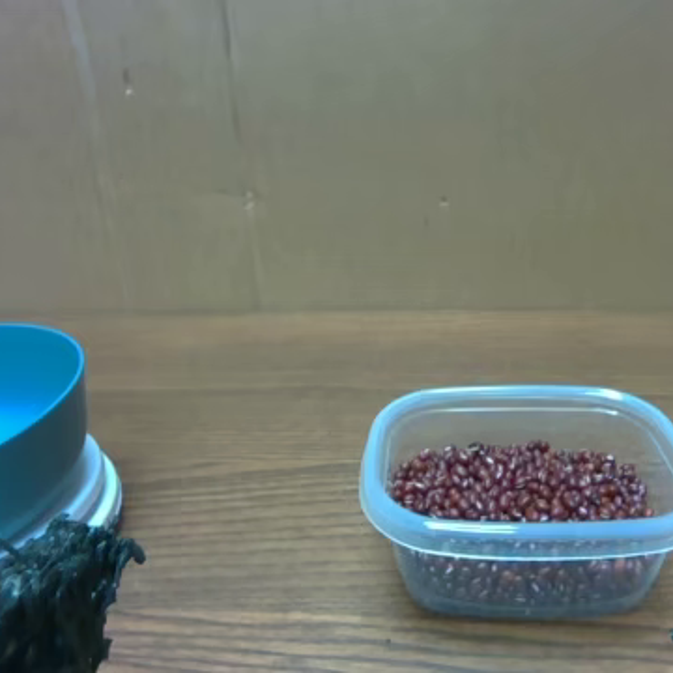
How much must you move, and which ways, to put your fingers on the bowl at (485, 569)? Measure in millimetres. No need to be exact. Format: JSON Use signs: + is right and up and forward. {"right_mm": 30, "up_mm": -132, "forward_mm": 126}
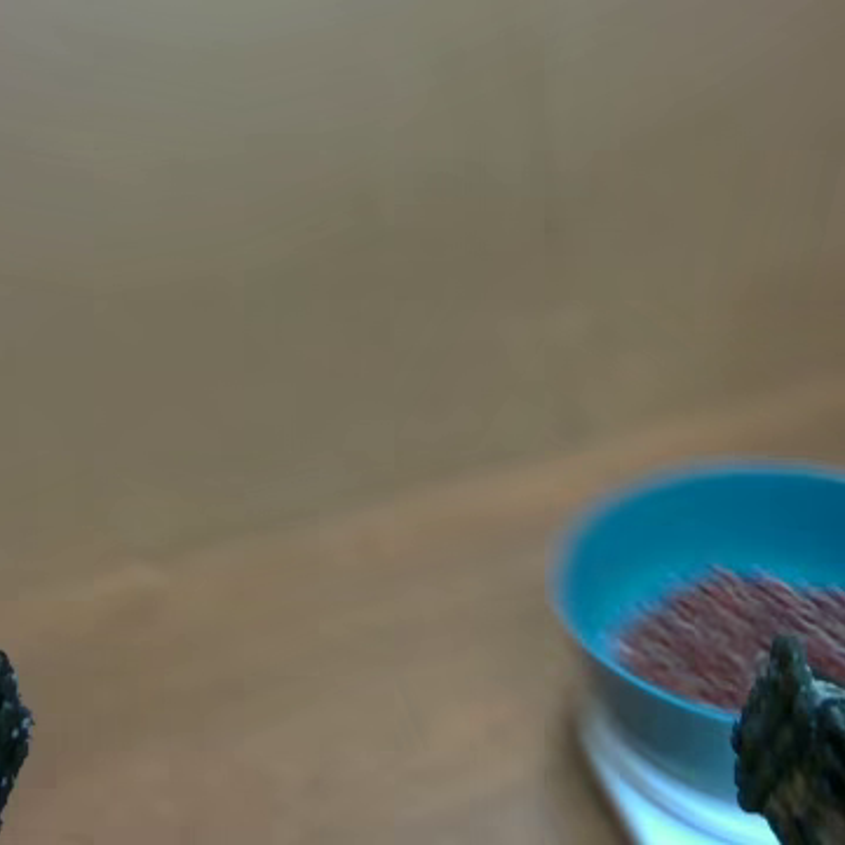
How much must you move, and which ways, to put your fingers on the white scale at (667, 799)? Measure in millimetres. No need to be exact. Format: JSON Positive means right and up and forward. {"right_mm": 106, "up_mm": -190, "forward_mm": 131}
